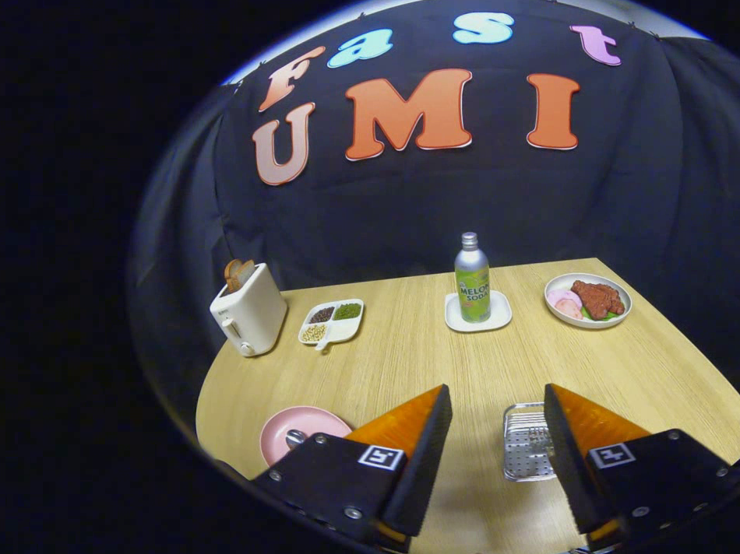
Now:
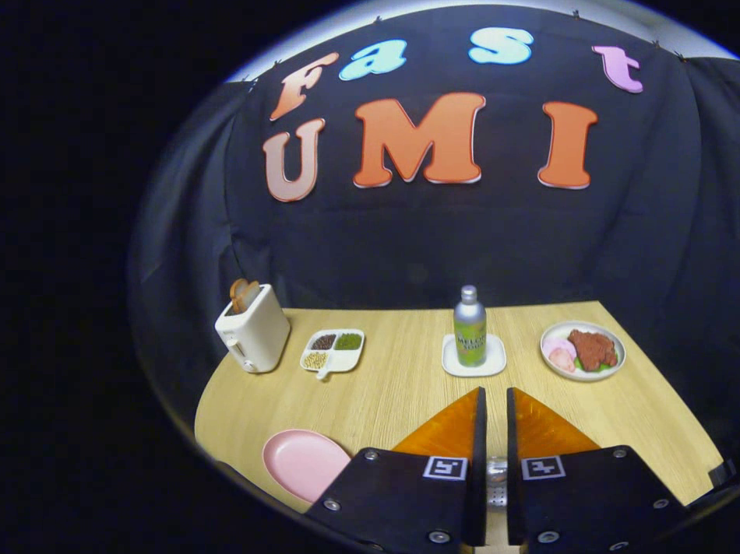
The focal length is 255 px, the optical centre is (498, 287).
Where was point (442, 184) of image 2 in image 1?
[434, 150]
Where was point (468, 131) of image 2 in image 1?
[457, 101]
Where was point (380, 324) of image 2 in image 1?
[379, 292]
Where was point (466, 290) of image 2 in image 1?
[467, 236]
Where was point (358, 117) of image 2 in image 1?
[348, 97]
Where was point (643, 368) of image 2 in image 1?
[650, 315]
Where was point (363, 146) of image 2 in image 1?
[354, 122]
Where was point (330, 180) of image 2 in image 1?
[322, 157]
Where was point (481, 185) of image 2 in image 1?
[472, 149]
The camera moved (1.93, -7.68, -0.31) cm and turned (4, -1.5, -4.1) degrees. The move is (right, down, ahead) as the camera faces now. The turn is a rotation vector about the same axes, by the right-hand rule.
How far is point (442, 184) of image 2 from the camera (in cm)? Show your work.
In image 1: (434, 150)
Lens distortion: too large to triangulate
Estimated depth ~ 62.0 cm
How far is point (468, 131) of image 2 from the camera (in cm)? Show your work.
In image 1: (457, 101)
Lens distortion: too large to triangulate
Estimated depth ~ 53.7 cm
